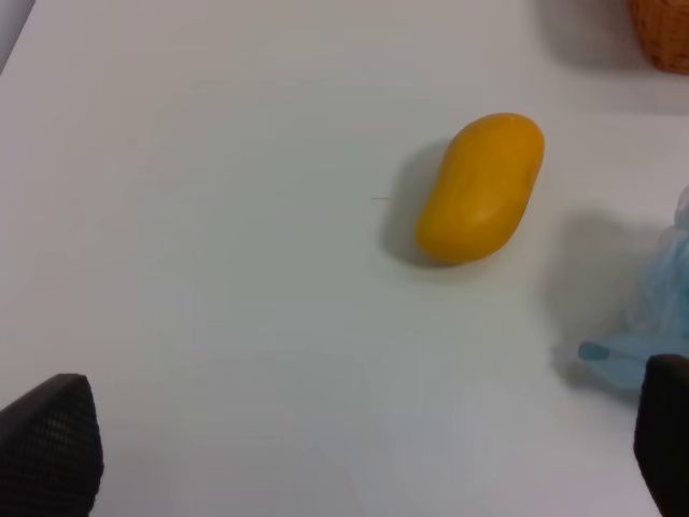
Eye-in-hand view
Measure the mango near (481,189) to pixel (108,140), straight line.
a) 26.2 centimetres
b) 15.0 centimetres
a
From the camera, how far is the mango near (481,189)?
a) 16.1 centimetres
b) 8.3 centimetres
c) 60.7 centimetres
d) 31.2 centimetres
d
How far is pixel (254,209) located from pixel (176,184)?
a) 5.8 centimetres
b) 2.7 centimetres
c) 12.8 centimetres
a
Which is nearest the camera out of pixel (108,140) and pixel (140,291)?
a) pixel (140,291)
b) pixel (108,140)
a
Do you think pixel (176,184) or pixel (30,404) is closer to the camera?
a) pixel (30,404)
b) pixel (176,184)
a
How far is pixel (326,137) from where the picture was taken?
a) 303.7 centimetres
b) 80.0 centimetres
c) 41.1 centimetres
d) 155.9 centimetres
c
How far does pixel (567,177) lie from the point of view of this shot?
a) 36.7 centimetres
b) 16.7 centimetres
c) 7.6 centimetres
a
